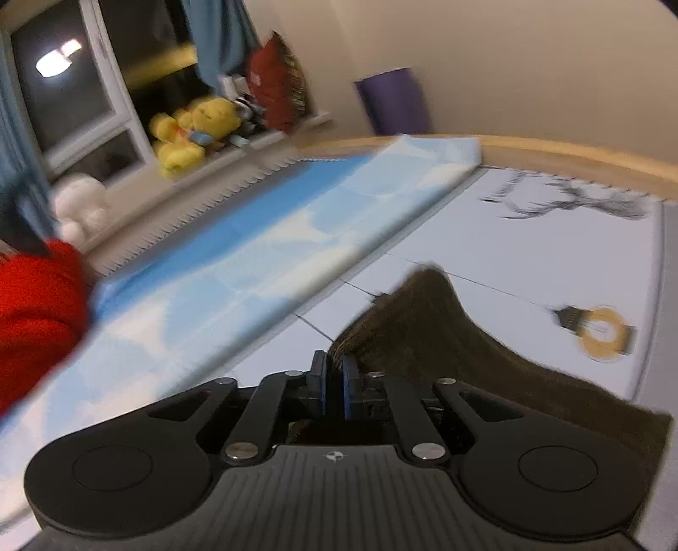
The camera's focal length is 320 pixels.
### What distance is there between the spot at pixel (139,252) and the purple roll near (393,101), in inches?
about 37.5 inches

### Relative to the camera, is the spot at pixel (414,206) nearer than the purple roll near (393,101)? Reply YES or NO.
YES

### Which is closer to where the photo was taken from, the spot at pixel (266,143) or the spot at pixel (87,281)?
the spot at pixel (87,281)

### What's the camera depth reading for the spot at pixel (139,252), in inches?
about 34.4 inches

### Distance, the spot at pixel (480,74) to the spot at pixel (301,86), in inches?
about 24.7 inches

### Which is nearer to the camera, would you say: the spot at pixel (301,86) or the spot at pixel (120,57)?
the spot at pixel (301,86)

